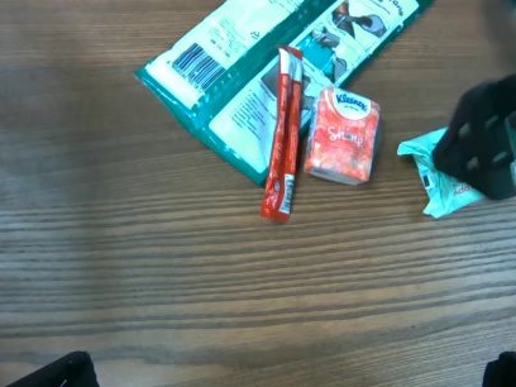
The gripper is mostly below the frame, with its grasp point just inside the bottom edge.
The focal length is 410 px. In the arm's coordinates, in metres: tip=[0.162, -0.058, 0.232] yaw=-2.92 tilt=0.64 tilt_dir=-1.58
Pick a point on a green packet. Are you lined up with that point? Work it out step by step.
Green packet: at (210, 77)
Where the gripper would land if lowered vertically: (242, 317)
Offset right in the image ≈ -0.034 m
Offset up in the image ≈ 0.198 m
Image right, in the arm's axes = (cos(yaw), sin(yaw)) = (cos(-2.92), sin(-2.92)) = (-0.976, -0.220)
Image up, in the arm's axes = (-sin(yaw), cos(yaw)) = (0.220, -0.976)
Move = offset right × image right + offset up × image up = -0.034 × (-0.976, -0.220) + 0.198 × (0.220, -0.976) = (0.077, -0.186) m
New position = tip + move = (0.162, -0.058) + (0.077, -0.186) = (0.239, -0.244) m
Length of the move = √(0.077² + (-0.186)²) = 0.201 m
Lined up (within 0.02 m)? 0.201 ≥ 0.02, so no
